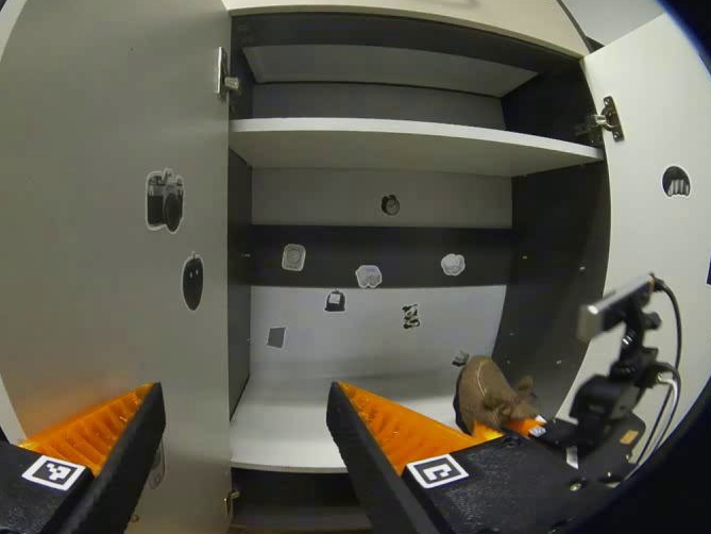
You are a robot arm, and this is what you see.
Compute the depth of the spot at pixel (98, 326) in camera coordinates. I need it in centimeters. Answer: 10.7 cm
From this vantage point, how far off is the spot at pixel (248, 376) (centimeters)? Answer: 59.1 cm
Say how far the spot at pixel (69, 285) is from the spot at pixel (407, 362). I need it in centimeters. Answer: 62.6 cm
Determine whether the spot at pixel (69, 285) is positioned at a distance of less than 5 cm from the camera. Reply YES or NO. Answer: NO
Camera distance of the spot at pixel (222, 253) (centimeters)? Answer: 29.4 cm
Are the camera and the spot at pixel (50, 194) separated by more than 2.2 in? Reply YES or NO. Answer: YES
